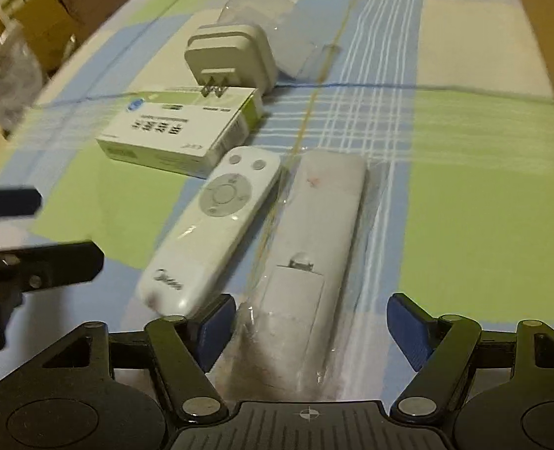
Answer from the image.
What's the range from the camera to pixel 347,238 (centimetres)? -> 18.0 centimetres
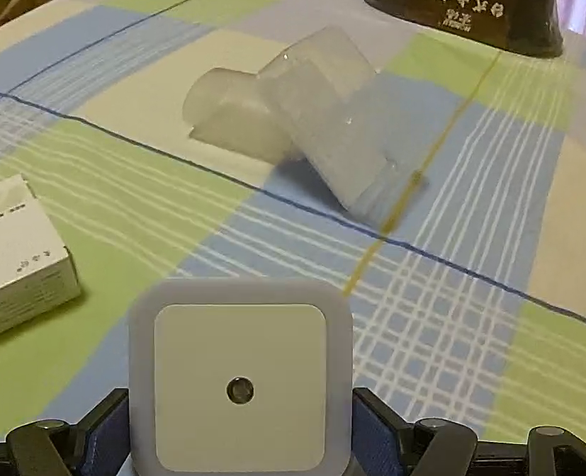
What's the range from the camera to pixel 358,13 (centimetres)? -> 46.5 centimetres
